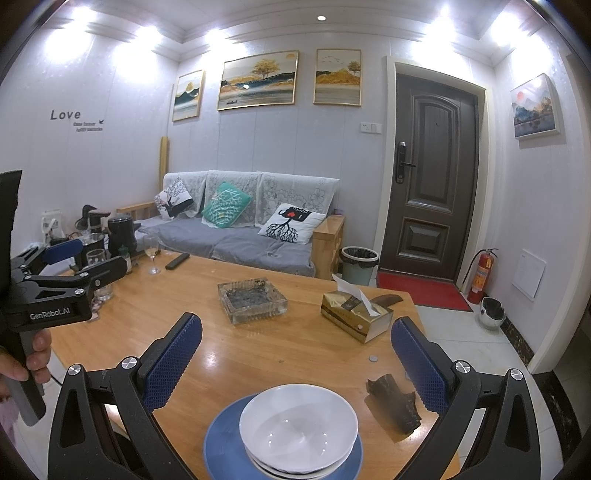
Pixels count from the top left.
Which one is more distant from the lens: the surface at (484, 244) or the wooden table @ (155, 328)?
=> I'd go with the surface at (484, 244).
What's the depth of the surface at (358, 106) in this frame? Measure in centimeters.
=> Maybe 158.5 cm.
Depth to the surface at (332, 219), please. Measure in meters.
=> About 1.653 m from the camera.
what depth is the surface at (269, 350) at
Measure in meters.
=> Depth: 0.450 m.
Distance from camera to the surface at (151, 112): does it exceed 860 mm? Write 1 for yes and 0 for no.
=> 1
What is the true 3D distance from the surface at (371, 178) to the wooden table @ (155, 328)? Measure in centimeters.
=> Straight line: 181.2 cm.
